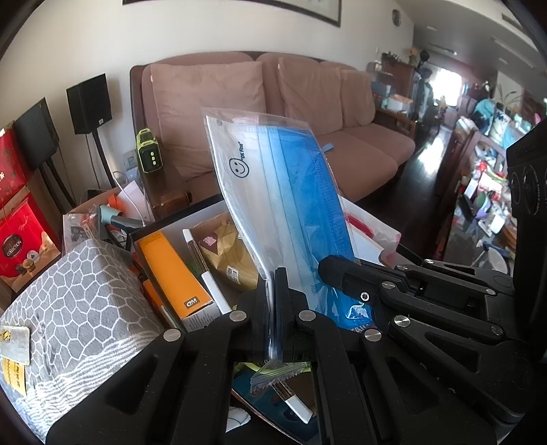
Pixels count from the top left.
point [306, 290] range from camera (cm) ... 12.7
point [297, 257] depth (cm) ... 13.6
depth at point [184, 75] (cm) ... 67.0
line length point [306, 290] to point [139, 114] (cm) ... 106.2
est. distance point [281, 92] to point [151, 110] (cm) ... 69.5
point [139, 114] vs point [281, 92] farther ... point [281, 92]
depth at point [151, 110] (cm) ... 71.2
